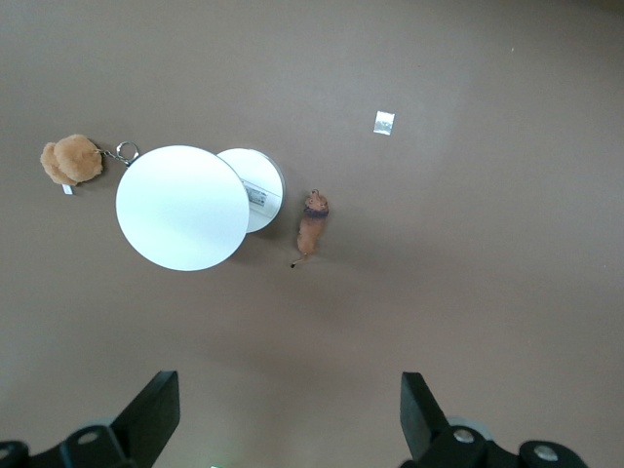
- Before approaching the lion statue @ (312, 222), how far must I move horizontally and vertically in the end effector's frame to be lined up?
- 0.6 centimetres to the right, then 5.2 centimetres up
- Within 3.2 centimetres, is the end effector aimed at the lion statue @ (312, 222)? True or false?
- False
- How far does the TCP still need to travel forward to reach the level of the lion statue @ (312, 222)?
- 35.3 centimetres
